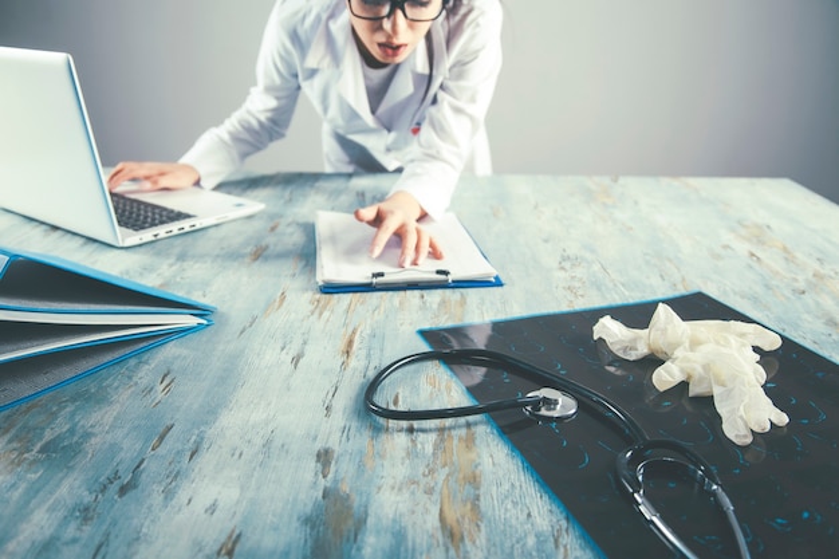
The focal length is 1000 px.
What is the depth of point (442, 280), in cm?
122.3
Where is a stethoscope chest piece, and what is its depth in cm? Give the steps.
Pixel: (551, 405)
Opposite edges: (524, 406), (576, 406)
Span in pixels = 576 - 524 = 52 px
True span ~ 5.0 cm
Distance from the camera = focal length * true span / span in pixels = 1000 * 5.0 / 52 = 96.2 cm
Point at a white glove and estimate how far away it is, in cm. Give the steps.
Pixel: (705, 365)
Opposite edges: (603, 317), (788, 417)
Span in pixels = sqrt((788 - 603)**2 + (417 - 317)**2) = 210 px
True span ~ 21.2 cm
Distance from the camera = focal length * true span / span in pixels = 1000 * 21.2 / 210 = 101.0 cm
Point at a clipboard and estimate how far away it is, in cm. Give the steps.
Pixel: (386, 268)
Opposite edges: (316, 251), (492, 266)
Span in pixels = sqrt((492 - 316)**2 + (266 - 251)**2) = 177 px
True span ~ 22.2 cm
Distance from the camera = focal length * true span / span in pixels = 1000 * 22.2 / 177 = 125.4 cm
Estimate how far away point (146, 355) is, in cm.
103.6
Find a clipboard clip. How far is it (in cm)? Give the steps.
Pixel: (410, 280)
Opposite edges: (370, 280), (450, 276)
Span in pixels = sqrt((450 - 370)**2 + (280 - 276)**2) = 80 px
True span ~ 9.8 cm
Distance from the camera = focal length * true span / span in pixels = 1000 * 9.8 / 80 = 122.5 cm
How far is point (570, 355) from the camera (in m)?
1.05
